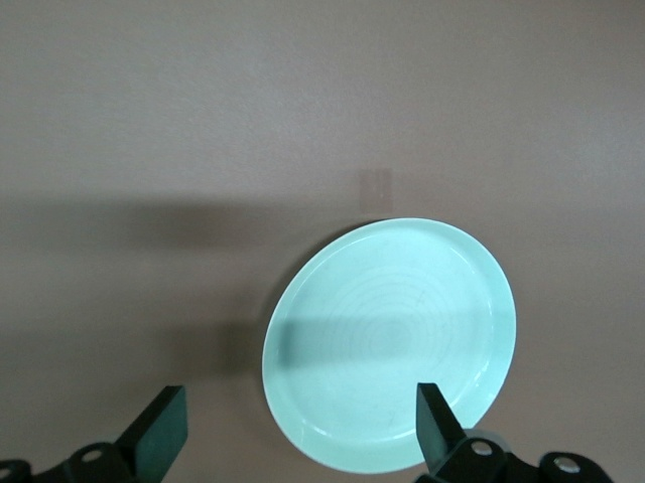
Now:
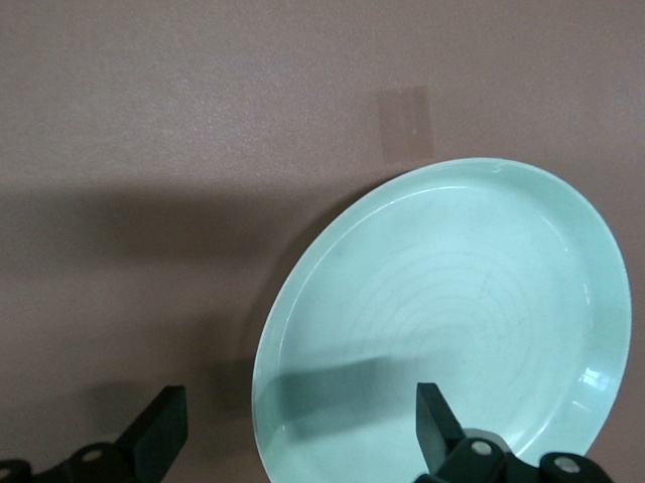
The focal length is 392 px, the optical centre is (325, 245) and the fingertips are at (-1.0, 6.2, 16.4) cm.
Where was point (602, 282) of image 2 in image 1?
[499, 303]
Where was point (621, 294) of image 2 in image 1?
[510, 313]
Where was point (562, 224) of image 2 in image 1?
[475, 264]
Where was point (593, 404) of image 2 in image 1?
[489, 386]
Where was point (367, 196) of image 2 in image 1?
[348, 234]
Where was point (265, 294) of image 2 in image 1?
[277, 288]
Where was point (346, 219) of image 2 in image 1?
[333, 247]
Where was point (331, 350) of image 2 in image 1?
[314, 329]
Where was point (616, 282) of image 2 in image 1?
[507, 305]
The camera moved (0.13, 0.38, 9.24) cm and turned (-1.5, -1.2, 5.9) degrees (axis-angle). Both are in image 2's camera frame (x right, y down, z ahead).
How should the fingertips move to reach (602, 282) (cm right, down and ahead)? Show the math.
In image 1: (499, 303)
Lens distortion: small
Corrected for the turn = (499, 303) rotated by (1.5, 1.2, -5.9) degrees = (513, 274)
Disparity in x = 513 − 602 = -89 px
Pixels from centre = 513 − 325 = 188 px
Depth = (focal length × move right − pixels from centre × move ahead) ÷ disparity = (392 × 0.13 − 188 × 9.24) ÷ (-89) = (50.96 − 1737.12) ÷ (-89) = -1686.16 ÷ (-89) = 18.9 cm
Right of the camera ≈ 13.5 cm
Down from the camera ≈ 1.8 cm
From the fingertips = (right, down, depth) − fingertips = (13.5, 1.8, 18.9) − (-1.0, 6.2, 16.4) = (14.5, -4.4, 2.5) cm
Between the fingers? no
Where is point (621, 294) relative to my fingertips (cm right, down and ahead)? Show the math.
In image 1: (510, 313)
Lens distortion: small
Corrected for the turn = (510, 313) rotated by (1.5, 1.2, -5.9) degrees = (525, 283)
Disparity in x = 525 − 621 = -96 px
Pixels from centre = 525 − 325 = 200 px
Depth = (focal length × move right − pixels from centre × move ahead) ÷ disparity = (392 × 0.13 − 200 × 9.24) ÷ (-96) = (50.96 − 1848) ÷ (-96) = -1797.04 ÷ (-96) = 18.7 cm
Right of the camera ≈ 14.3 cm
Down from the camera ≈ 2.4 cm
From the fingertips = (right, down, depth) − fingertips = (14.3, 2.4, 18.7) − (-1.0, 6.2, 16.4) = (15.3, -3.8, 2.3) cm
Between the fingers? no
